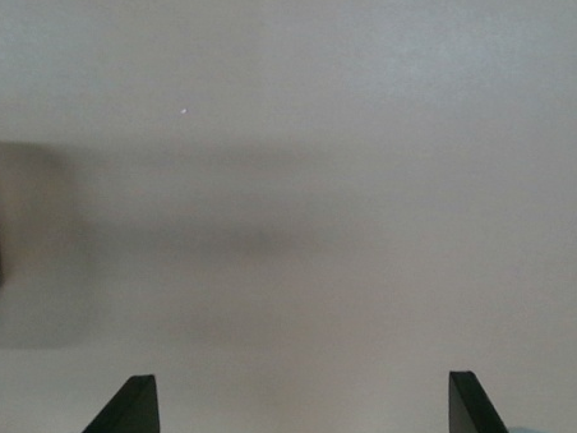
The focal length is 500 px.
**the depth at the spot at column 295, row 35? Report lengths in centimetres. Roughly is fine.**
52 cm, roughly.

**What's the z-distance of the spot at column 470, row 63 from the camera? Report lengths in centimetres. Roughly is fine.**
I'd say 51 cm.

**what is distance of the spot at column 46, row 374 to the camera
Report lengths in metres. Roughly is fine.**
It's roughly 0.66 m from the lens.

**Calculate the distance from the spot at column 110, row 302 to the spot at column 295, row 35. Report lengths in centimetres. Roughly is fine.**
It's about 39 cm.

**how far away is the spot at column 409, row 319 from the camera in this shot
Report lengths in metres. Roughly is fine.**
About 0.59 m.

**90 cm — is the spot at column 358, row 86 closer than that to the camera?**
Yes

